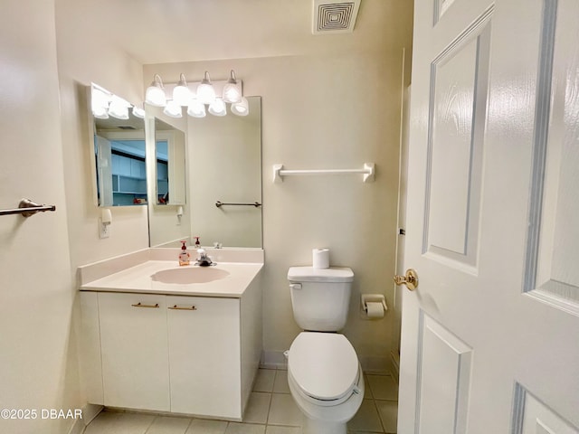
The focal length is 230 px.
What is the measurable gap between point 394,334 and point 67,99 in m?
2.37

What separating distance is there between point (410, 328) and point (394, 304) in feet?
3.01

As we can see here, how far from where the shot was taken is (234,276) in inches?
56.8

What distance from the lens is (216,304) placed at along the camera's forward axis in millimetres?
1173

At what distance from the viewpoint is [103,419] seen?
1308 millimetres

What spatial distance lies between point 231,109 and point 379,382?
2.14 m

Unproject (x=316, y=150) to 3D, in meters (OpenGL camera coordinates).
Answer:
(0.18, 0.46, -1.61)

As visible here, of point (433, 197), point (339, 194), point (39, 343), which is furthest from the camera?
point (339, 194)

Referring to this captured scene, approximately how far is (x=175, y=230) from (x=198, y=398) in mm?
1076

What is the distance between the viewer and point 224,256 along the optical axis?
1.69 metres

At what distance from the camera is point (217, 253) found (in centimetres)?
170

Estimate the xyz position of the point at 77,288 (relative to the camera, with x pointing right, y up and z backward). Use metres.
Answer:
(-1.11, -0.38, -1.21)

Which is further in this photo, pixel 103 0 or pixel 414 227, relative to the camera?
pixel 103 0

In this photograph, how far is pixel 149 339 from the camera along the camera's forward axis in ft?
3.99

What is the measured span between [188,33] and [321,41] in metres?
0.78

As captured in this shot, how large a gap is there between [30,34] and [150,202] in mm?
996

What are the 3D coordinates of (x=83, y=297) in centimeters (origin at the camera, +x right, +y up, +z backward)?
(-109, -43, -123)

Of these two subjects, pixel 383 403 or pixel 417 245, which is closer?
pixel 417 245

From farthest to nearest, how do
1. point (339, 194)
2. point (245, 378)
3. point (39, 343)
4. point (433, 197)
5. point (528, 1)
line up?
point (339, 194) > point (245, 378) > point (39, 343) > point (433, 197) > point (528, 1)

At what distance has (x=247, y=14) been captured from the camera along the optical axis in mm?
1205

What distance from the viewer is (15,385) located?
0.93m

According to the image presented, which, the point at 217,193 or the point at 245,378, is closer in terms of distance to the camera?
the point at 245,378

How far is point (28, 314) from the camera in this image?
972 millimetres
